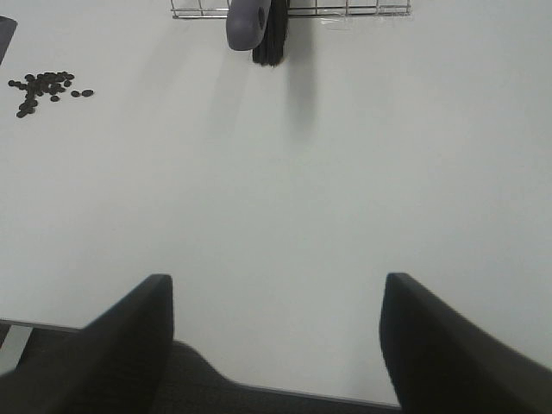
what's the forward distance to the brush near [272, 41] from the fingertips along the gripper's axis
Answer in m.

0.421 m from the fingertips.

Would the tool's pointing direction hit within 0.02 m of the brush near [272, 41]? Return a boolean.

false

